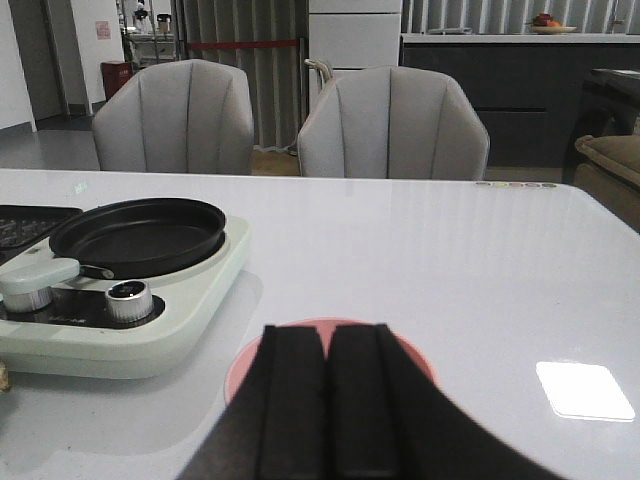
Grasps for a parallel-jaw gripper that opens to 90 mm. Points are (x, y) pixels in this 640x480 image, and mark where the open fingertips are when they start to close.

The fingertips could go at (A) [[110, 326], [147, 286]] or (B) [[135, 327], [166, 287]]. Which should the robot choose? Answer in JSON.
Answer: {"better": "A", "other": "slips"}

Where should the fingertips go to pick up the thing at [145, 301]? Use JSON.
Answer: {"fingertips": [[91, 311], [166, 299]]}

